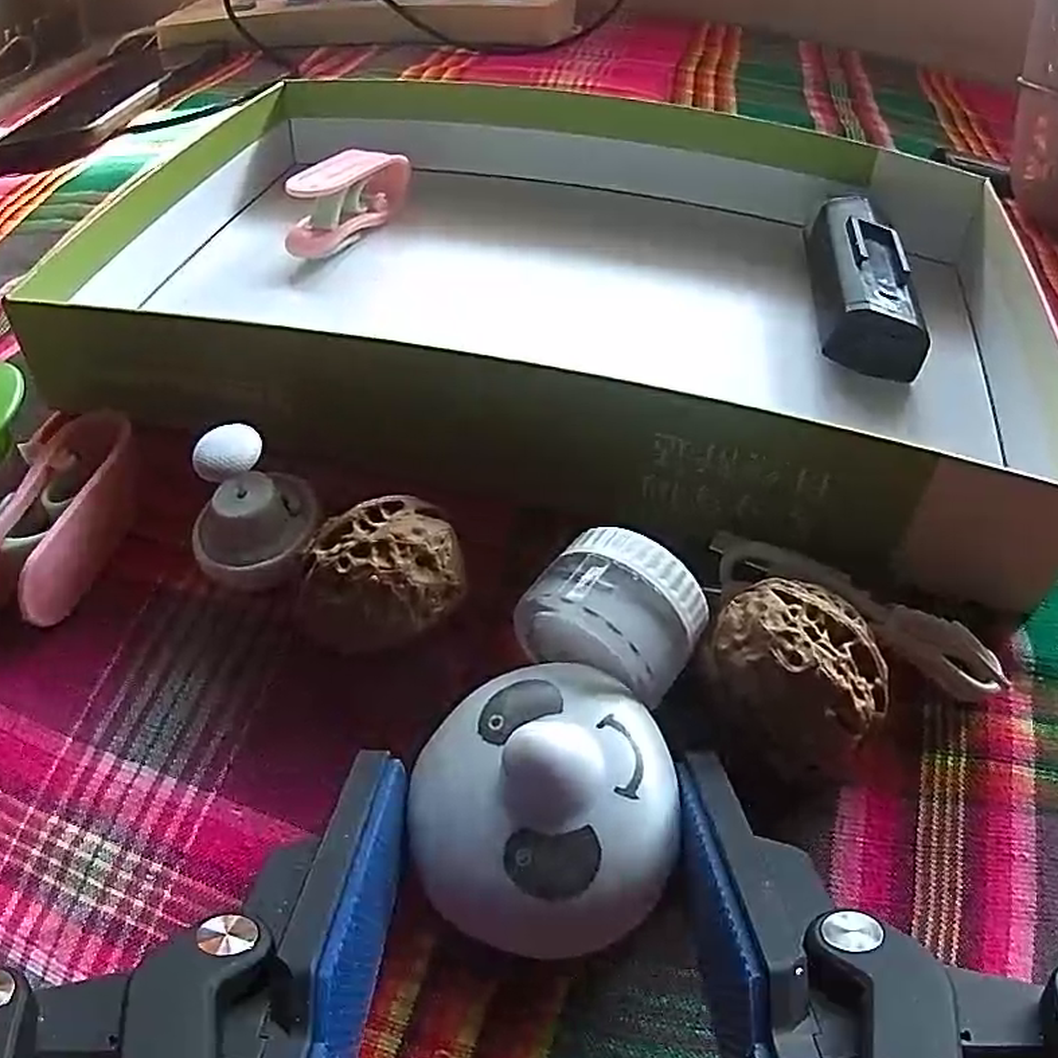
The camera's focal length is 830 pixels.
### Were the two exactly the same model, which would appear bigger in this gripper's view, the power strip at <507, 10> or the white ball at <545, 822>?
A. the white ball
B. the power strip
A. the white ball

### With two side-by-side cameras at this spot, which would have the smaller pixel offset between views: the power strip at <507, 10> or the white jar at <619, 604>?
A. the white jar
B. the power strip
B. the power strip

